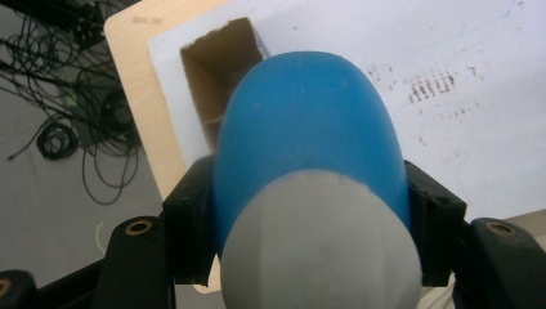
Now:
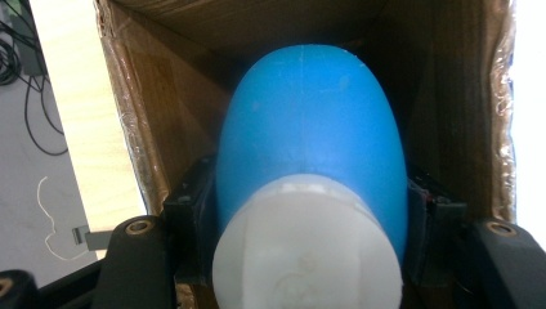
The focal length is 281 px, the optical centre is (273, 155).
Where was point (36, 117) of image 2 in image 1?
[91, 177]
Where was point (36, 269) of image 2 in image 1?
hidden
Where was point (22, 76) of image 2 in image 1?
[79, 148]
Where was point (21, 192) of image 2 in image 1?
[83, 239]
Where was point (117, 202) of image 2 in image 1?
hidden
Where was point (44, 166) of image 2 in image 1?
[99, 215]
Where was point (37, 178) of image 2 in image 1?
[95, 225]
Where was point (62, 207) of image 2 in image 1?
hidden
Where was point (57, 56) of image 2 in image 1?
[147, 134]
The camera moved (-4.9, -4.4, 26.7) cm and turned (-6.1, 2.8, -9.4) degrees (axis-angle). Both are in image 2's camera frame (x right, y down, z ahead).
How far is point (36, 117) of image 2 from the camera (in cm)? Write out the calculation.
In image 1: (91, 177)
Lens distortion: small
Corrected for the turn = (91, 177) rotated by (6.1, -2.8, 9.4) degrees = (72, 115)
Parallax in x = 72 - 36 = 36 px
Pixels from centre = 72 - 273 = -201 px
Depth = (focal length * move right - pixels from centre * move ahead) / parallax = (281 * (-4.9) - (-201) * 26.7) / 36 = (-1376.9 - (-5366.7)) / 36 = 3989.8 / 36 = 110.8 cm
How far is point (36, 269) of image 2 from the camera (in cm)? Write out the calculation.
In image 1: hidden, so can't triangulate
Estimated depth ≈ 126.0 cm
